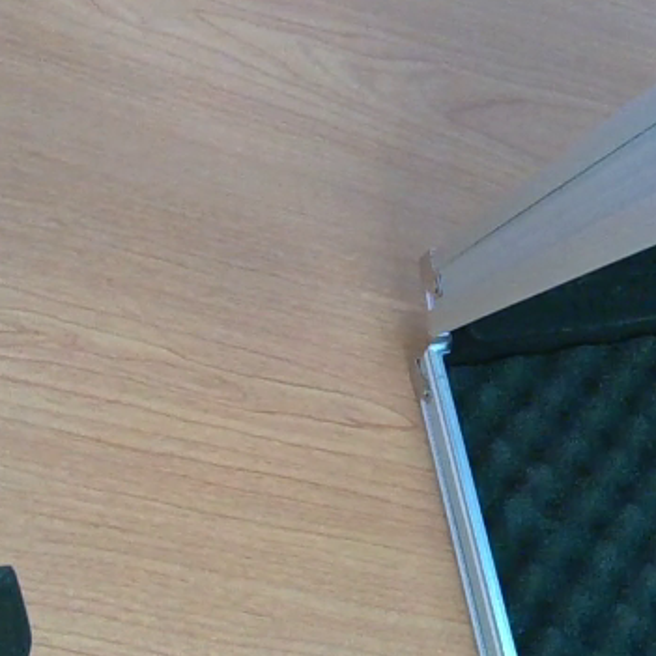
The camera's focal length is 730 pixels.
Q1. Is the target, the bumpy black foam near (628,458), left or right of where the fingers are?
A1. Right.

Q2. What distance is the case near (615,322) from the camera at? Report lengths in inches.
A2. 12.0 in.

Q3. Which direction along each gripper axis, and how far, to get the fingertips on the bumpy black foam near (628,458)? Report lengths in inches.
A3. 4.6 in right, 4.1 in down, 7.7 in forward.

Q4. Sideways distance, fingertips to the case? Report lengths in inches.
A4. 4.2 in right.

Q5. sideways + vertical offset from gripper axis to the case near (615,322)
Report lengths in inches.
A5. 4.2 in right, 1.8 in down.

